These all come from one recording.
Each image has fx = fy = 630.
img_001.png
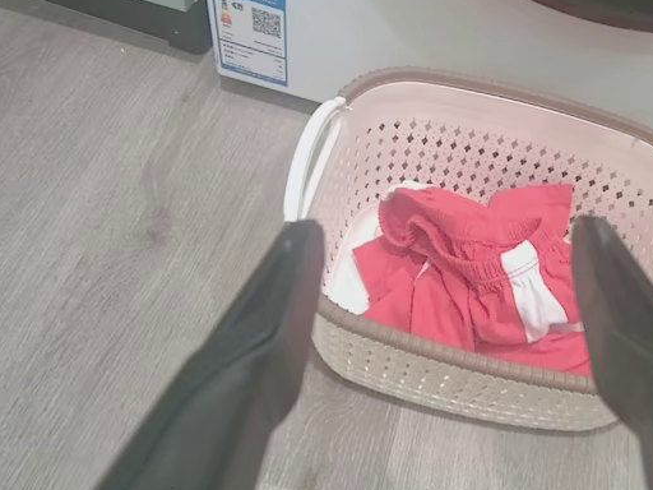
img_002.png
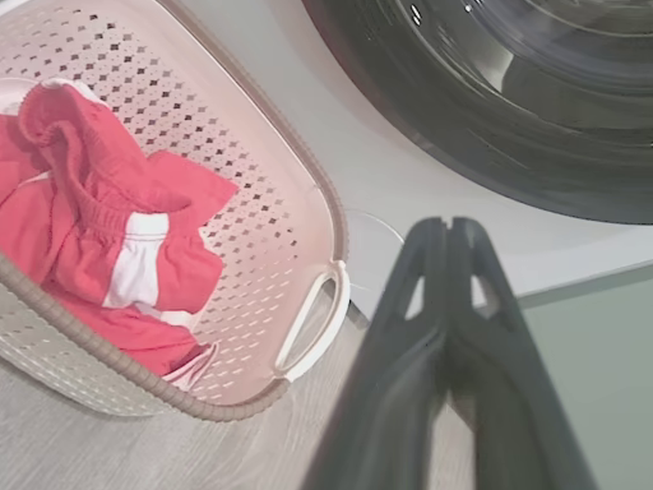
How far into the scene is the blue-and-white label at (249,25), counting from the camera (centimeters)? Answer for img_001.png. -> The camera is 59.7 cm from the blue-and-white label at (249,25).
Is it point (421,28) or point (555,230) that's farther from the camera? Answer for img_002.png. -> Point (555,230).
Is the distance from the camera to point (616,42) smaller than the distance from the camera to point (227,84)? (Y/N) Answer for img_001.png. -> Y
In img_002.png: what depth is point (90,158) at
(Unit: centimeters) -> 47.2 cm or so.
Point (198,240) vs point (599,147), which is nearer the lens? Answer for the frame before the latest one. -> That's point (599,147).
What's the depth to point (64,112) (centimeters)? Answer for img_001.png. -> Roughly 68.3 cm.
